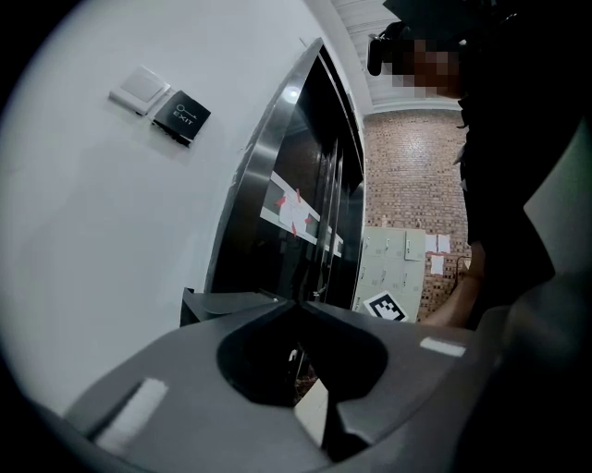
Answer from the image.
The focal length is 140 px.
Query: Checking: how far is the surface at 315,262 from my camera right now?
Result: Close to 91.9 centimetres.
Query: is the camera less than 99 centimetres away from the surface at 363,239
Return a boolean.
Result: False
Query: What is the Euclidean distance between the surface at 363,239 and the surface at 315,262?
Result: approx 121.2 centimetres
